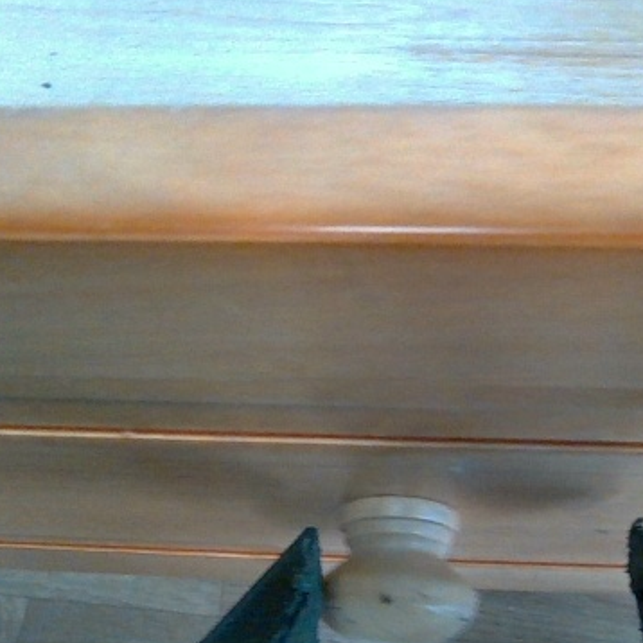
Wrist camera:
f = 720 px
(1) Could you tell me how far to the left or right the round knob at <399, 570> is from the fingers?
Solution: 9 mm to the left
